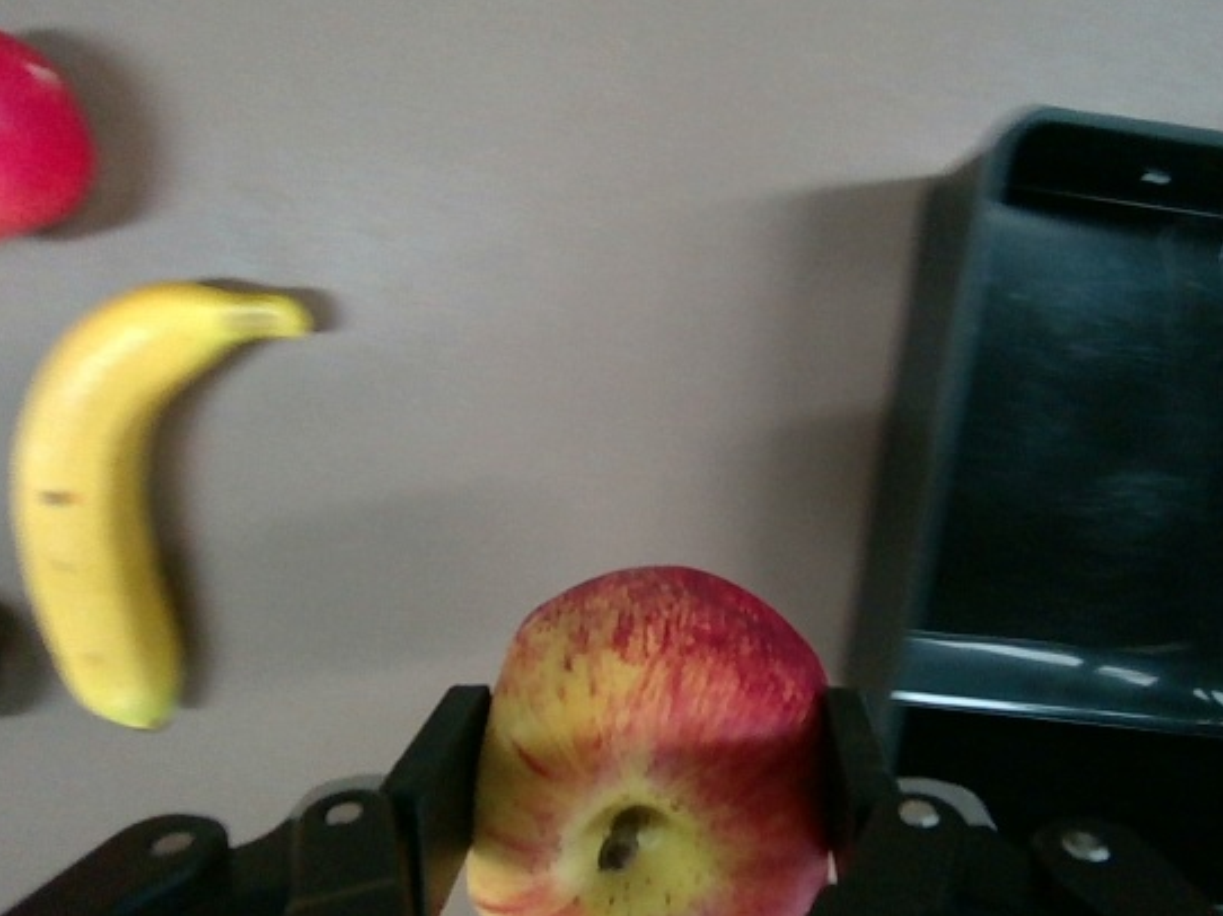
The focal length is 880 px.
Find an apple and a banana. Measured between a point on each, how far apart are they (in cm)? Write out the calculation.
Apple: at (648, 779), depth: about 13.5 cm
Banana: at (102, 389), depth: about 31.2 cm
Difference across the image: about 22.0 cm
Depth difference = 31.2 - 13.5 = 17.7 cm
Total distance = sqrt(difference across the image^2 + depth difference^2) = sqrt(22.0^2 + 17.7^2) = 28.2 cm
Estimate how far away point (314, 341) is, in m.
0.345
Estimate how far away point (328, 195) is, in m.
0.333
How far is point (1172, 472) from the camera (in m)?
0.359
